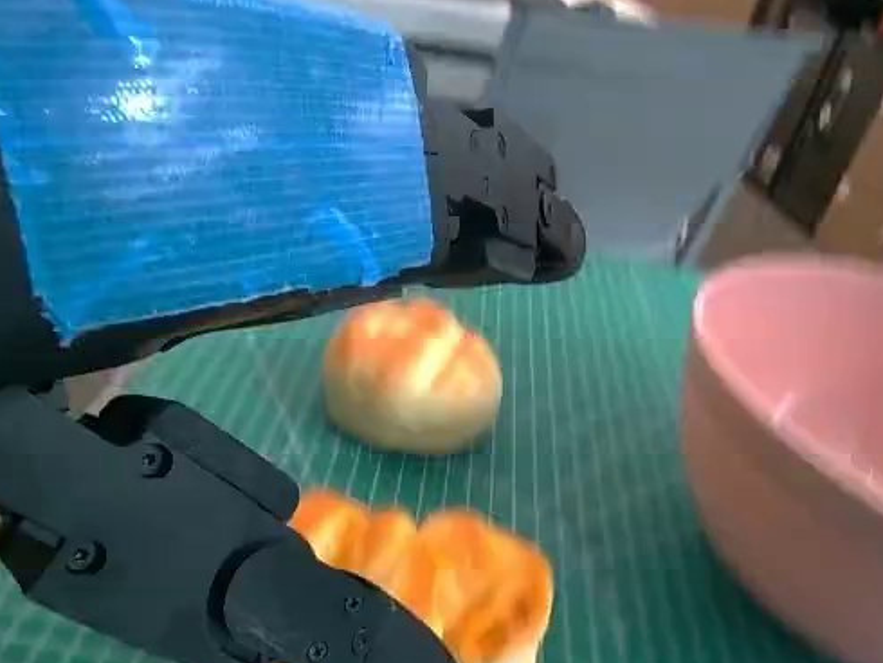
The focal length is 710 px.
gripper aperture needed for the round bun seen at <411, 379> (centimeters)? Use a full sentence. Measured across, the round bun seen at <411, 379> comes to 7.5 cm.
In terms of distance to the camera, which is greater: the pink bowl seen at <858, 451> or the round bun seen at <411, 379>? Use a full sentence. Of the pink bowl seen at <858, 451> and the round bun seen at <411, 379>, the camera is farther from the pink bowl.
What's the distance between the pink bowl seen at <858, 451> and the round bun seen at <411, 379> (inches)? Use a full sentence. The round bun seen at <411, 379> lies at a distance from the pink bowl seen at <858, 451> of about 8.7 in.
